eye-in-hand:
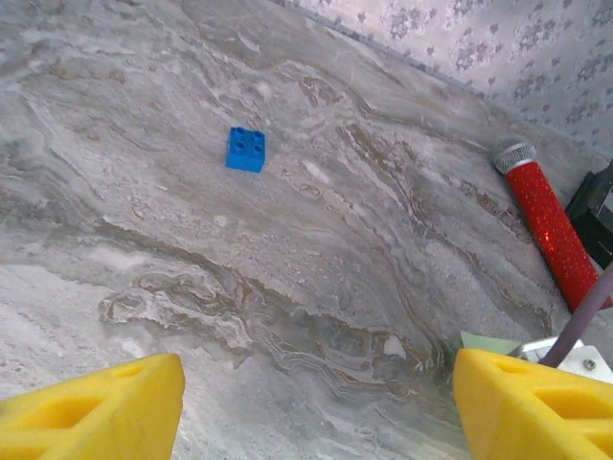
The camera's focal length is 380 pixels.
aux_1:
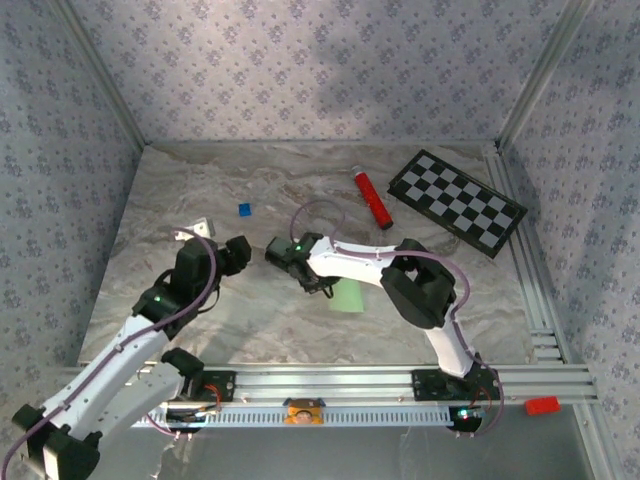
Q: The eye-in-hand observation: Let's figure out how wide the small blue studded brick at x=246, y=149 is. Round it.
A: 3cm
